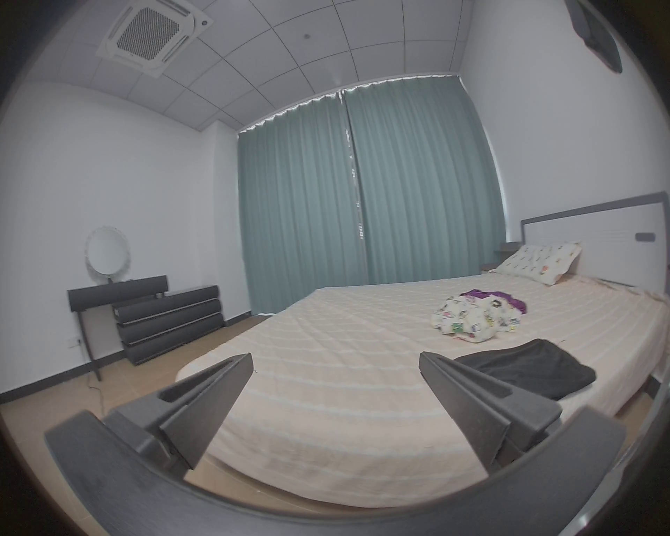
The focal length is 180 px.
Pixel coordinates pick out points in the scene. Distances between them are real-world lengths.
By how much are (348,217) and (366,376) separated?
1.769 meters

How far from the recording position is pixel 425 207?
68.25 inches

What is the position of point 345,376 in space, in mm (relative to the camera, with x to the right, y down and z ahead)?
(29, 273, 417)

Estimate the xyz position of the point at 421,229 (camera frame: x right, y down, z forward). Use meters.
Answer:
(0.920, -0.413, 1.770)

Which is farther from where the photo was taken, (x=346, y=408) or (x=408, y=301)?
(x=408, y=301)

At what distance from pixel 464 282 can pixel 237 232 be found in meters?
2.675

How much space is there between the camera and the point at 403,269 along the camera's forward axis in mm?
1868

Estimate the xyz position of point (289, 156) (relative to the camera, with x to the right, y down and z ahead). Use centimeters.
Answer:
(-58.1, -146.0, 209.5)

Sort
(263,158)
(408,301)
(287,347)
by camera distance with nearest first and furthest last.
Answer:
(287,347) < (408,301) < (263,158)

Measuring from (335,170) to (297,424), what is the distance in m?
2.209

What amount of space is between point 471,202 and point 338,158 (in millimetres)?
1567

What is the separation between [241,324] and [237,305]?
0.863 feet

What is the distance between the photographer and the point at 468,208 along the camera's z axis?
1608mm

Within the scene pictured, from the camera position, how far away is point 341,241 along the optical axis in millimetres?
2011

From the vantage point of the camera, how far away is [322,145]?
77.14 inches

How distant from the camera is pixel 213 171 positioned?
6.349ft

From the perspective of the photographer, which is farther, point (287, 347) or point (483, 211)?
point (483, 211)

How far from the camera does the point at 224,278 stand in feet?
6.897

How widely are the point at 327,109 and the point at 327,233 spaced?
168.8cm

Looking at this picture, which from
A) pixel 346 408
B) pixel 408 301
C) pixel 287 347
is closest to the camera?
pixel 346 408

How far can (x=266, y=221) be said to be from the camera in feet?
7.438

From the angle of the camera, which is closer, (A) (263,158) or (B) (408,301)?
(B) (408,301)

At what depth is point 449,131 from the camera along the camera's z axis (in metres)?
1.535
